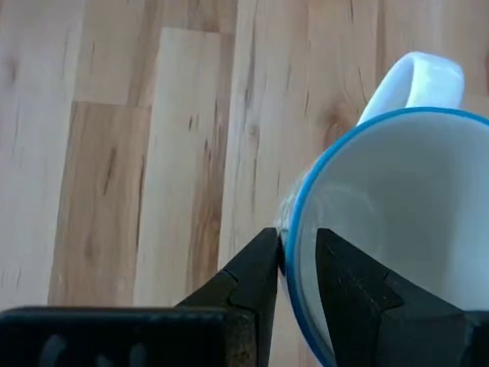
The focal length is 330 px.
Q: What is the forward (approach-axis) distance from the jaw tips to the handle at (424, 80)?
A) 5.9 cm
B) 1.8 cm
C) 3.2 cm
A: B
Q: What is the forward (approach-axis) distance from the jaw tips to the white mug at (474, 203) (cm)?
A: 0.8 cm
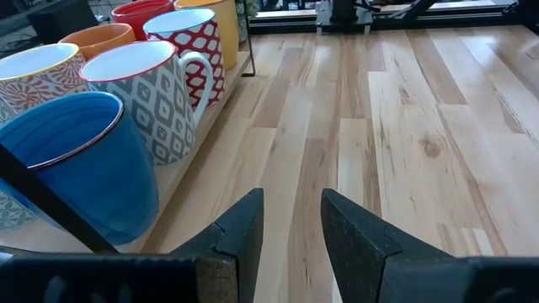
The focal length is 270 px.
Q: What is the forward (approach-axis) distance from the jaw tips to the blue mug at (73, 138)?
A) 11.6 cm
B) 7.0 cm
A: A
Q: What is the forward (approach-axis) distance from the jaw tips to the red-rimmed patterned mug at (186, 26)?
A) 10.8 cm
B) 23.0 cm
A: B
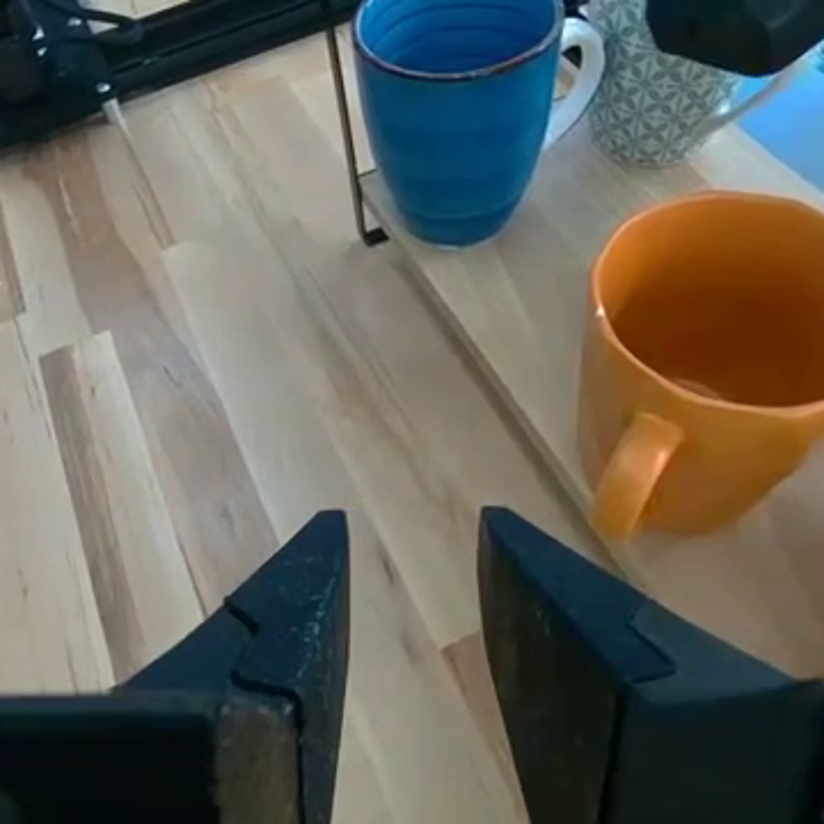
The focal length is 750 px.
Q: What is the forward (approach-axis) distance from the jaw tips to the orange mug at (751, 307)?
A) 9.3 cm
B) 3.0 cm
C) 5.3 cm
D) 16.3 cm
A: D
Q: What is the forward (approach-axis) distance from the jaw tips to the handle at (648, 442)?
A) 9.8 cm
B) 19.4 cm
A: A
